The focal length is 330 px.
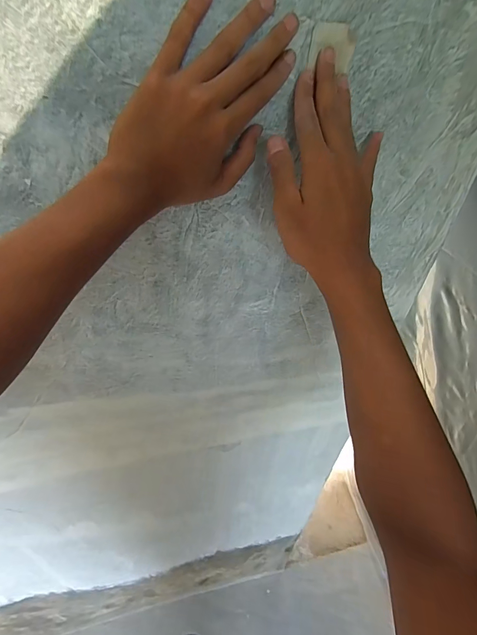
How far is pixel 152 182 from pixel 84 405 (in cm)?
33.2

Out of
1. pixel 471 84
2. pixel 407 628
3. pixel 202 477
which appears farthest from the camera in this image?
pixel 202 477

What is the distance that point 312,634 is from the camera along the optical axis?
110.9 centimetres

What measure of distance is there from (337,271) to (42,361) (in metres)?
0.34

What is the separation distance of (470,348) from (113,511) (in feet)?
2.40

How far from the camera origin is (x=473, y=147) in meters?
0.34

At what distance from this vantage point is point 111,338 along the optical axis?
389mm

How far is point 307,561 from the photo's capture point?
128.8 cm

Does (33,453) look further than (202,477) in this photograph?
No

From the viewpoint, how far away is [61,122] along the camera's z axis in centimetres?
25.1

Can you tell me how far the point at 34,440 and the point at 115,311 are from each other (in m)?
0.26

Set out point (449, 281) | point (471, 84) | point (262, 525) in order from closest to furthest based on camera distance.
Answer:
point (471, 84) < point (449, 281) < point (262, 525)

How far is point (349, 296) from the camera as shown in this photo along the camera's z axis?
25.5cm

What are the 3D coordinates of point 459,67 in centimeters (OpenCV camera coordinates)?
(19.7, -22.2, 28.9)

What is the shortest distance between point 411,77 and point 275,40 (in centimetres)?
13.5

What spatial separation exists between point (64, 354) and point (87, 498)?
13.93 inches

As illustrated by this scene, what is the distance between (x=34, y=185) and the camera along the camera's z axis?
27.2cm

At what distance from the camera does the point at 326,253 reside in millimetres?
254

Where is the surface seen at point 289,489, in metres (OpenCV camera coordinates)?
(0.125, 0.423, 0.799)

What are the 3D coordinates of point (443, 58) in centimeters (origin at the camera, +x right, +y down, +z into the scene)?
(17.8, -22.5, 28.2)

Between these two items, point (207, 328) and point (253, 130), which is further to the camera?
point (207, 328)

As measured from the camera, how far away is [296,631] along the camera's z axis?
3.677 ft

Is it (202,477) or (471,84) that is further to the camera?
(202,477)
